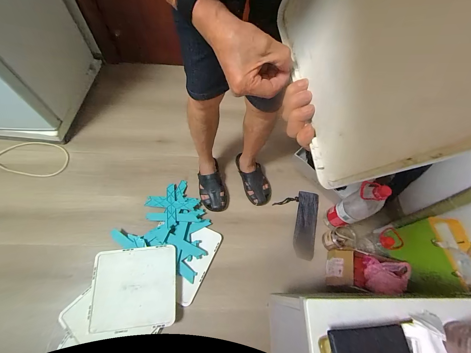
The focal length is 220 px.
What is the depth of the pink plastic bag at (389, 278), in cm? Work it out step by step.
Opposite edges: (363, 273), (410, 273)
Real size: about 14.8 cm
Apparent size = 410 - 363 = 47 px
Depth = focal length * real size / apparent size = 220 * 14.8 / 47 = 69.3 cm
